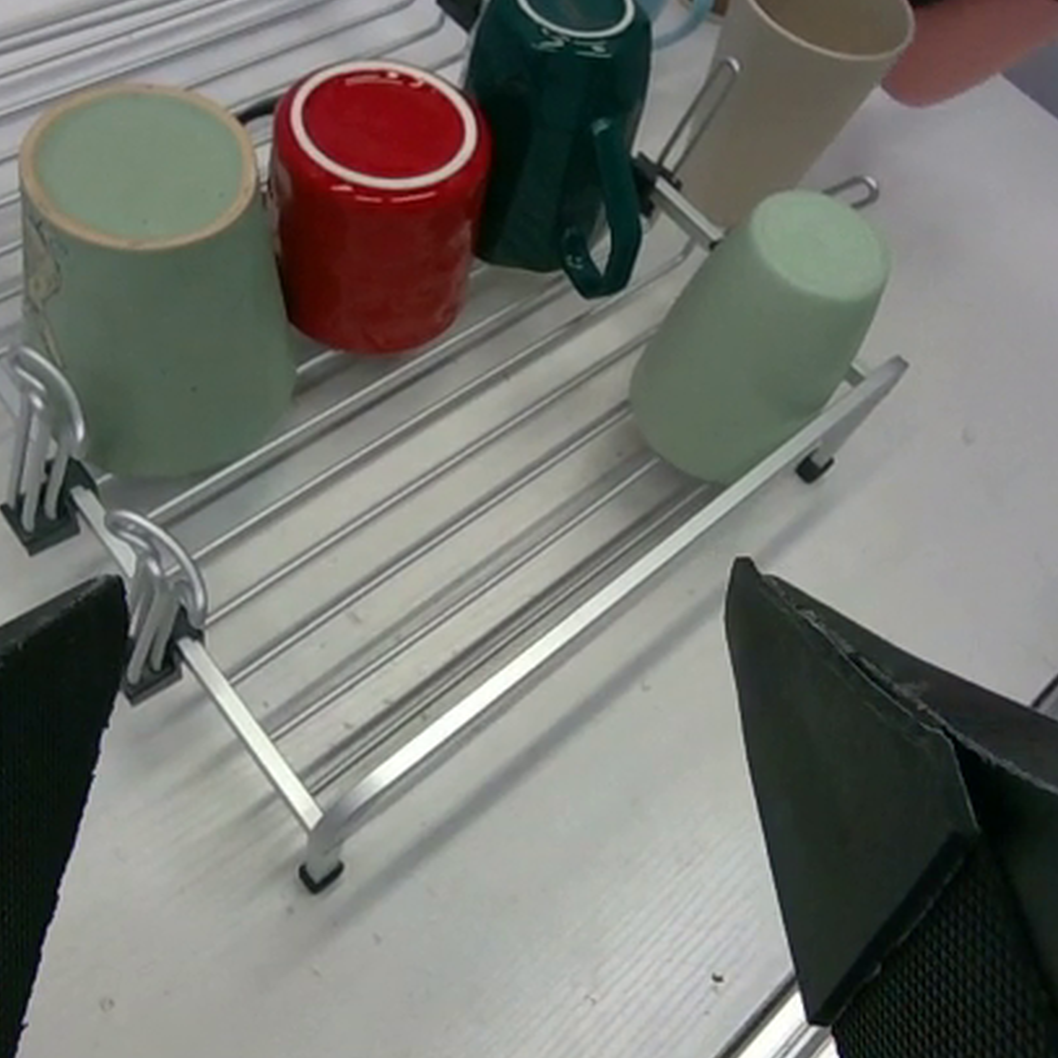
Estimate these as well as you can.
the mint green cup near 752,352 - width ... 0.068 m
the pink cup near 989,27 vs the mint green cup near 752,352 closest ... The mint green cup
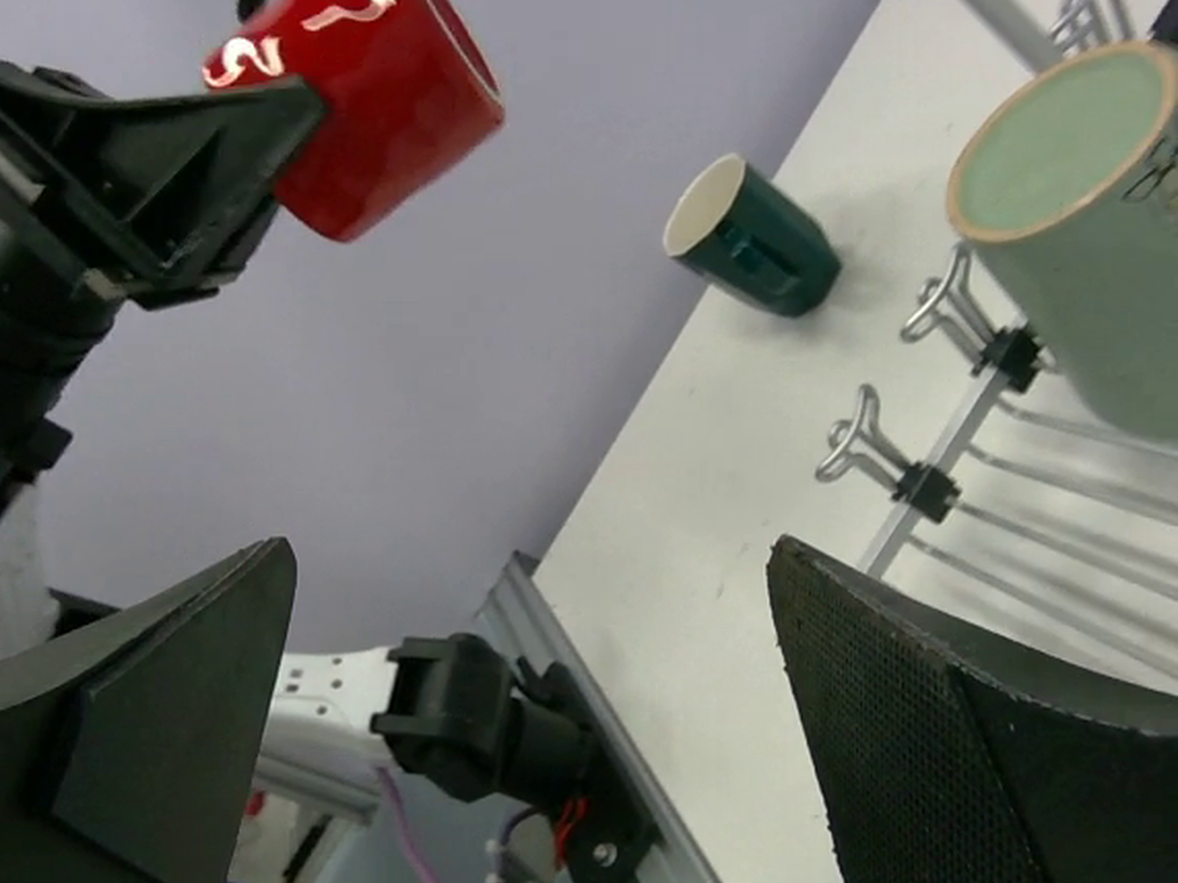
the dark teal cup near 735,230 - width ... 0.073 m
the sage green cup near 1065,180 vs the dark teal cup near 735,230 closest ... The sage green cup
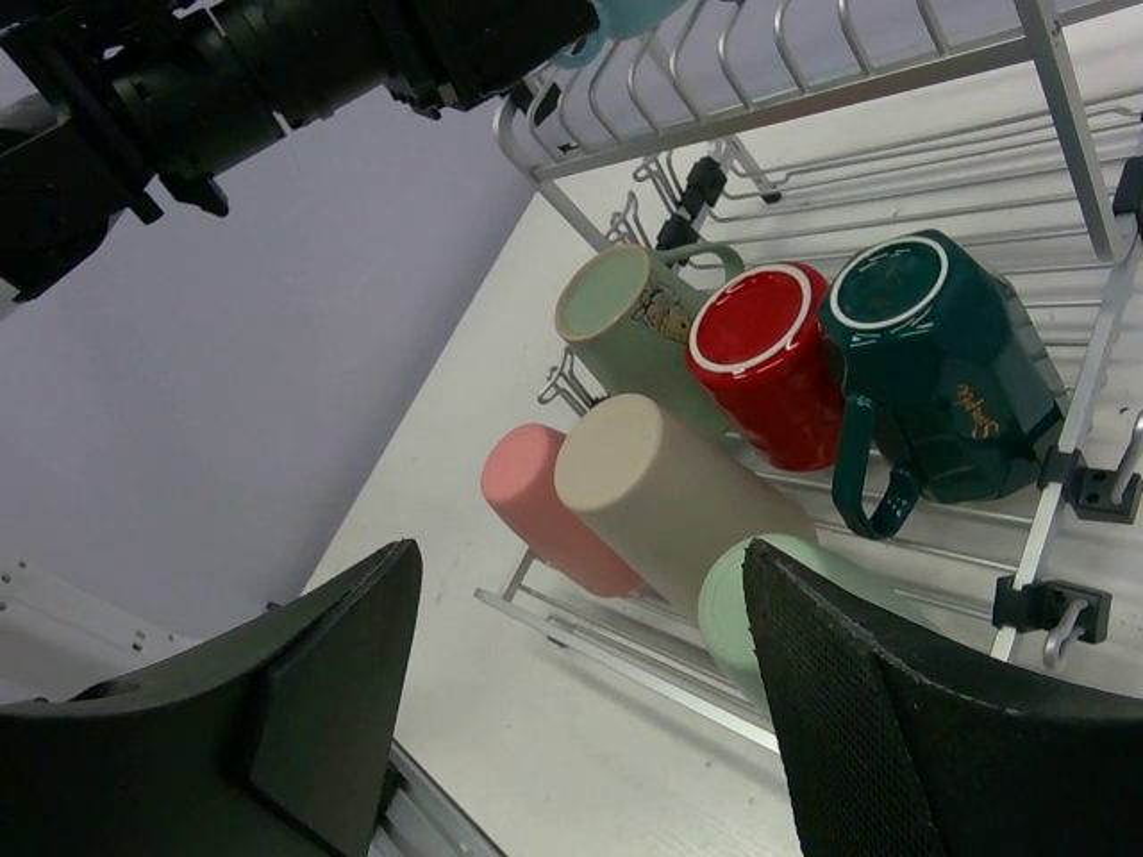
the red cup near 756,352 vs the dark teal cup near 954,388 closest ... The dark teal cup
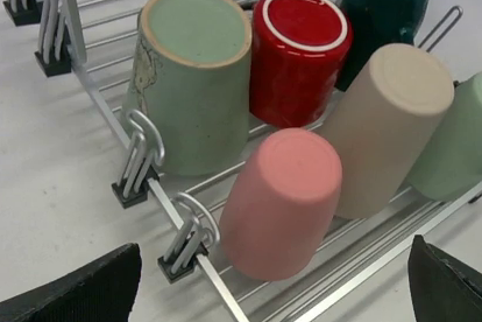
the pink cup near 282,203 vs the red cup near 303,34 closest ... The pink cup
